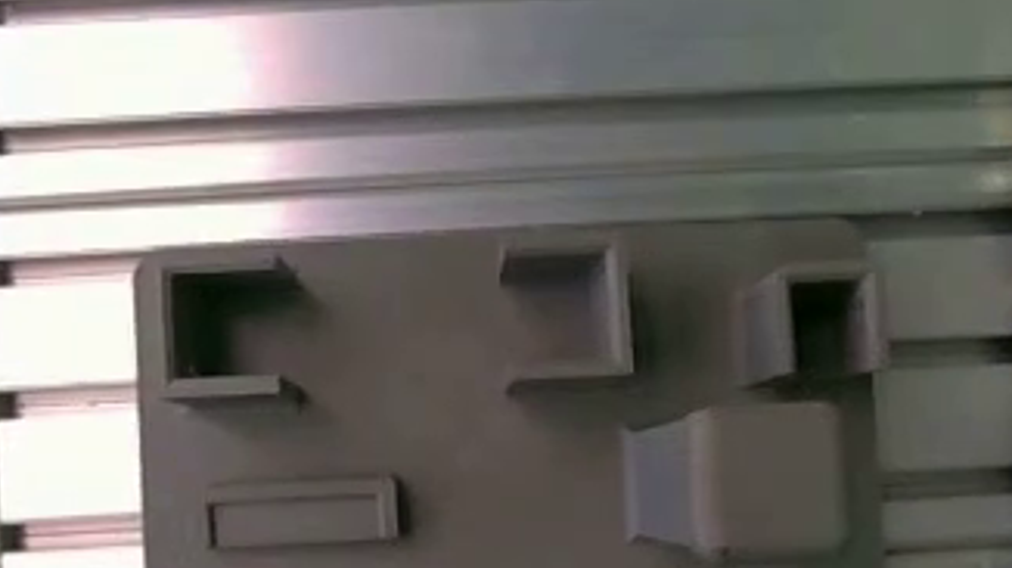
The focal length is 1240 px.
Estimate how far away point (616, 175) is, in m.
0.373
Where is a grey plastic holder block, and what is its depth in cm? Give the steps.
Pixel: (740, 482)
Endpoints: (731, 405), (738, 560)
Apparent size = √((738 - 731)² + (560 - 405)²) = 155 px
Real size ≈ 2.8 cm
Distance from the camera = focal length · real size / apparent size = 1240 · 2.8 / 155 = 22.4 cm
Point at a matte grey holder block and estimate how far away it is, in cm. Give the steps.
Pixel: (569, 284)
Endpoints: (562, 243), (571, 386)
Apparent size = √((571 - 562)² + (386 - 243)²) = 143 px
Real size ≈ 3.9 cm
Distance from the camera = focal length · real size / apparent size = 1240 · 3.9 / 143 = 33.8 cm
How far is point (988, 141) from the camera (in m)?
0.375
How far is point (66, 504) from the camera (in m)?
0.367
